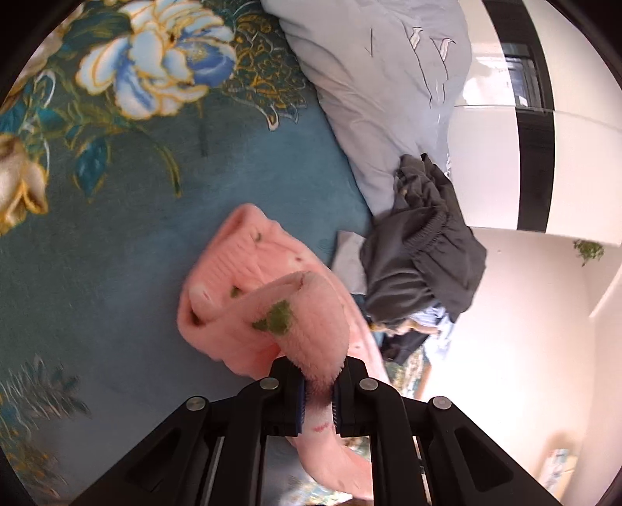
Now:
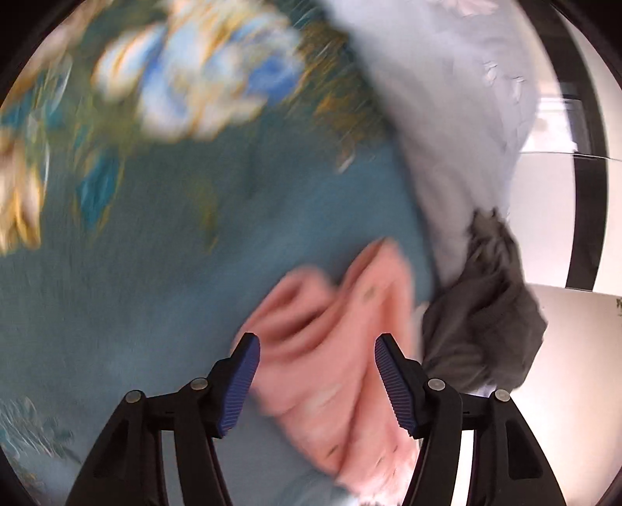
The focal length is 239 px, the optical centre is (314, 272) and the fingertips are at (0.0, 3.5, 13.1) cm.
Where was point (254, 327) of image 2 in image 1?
[215, 247]
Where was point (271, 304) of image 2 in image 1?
[226, 230]
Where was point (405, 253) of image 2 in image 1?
[334, 193]
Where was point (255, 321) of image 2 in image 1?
[216, 245]
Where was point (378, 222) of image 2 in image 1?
[308, 168]
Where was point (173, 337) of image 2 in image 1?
[156, 266]
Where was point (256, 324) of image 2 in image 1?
[216, 247]
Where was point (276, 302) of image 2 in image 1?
[229, 229]
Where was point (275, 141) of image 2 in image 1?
[218, 114]
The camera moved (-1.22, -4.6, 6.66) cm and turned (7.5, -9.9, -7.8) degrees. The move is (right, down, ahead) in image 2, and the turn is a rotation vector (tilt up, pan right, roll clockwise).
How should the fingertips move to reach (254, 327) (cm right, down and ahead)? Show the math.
Match in image 1: (215, 247)
Lens distortion: too large to triangulate
Estimated depth ~ 18.4 cm
Right of the camera ~ -4.8 cm
Down from the camera ~ 4.4 cm
Offset = (right, down, depth) - fingertips = (-4.8, 4.4, 18.4) - (0.0, 3.5, 13.1) = (-4.8, 0.9, 5.3) cm
Between the fingers? no
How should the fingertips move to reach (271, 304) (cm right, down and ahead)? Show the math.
Match in image 1: (226, 230)
Lens distortion: too large to triangulate
Estimated depth ~ 19.5 cm
Right of the camera = (x - centre x) * depth / focal length = (271 - 314) * 19.5 / 239 = -3.5 cm
Down from the camera = (y - centre y) * depth / focal length = (304 - 272) * 19.5 / 239 = 2.6 cm
Offset = (right, down, depth) - fingertips = (-3.5, 2.6, 19.5) - (0.0, 3.5, 13.1) = (-3.5, -0.9, 6.4) cm
Between the fingers? no
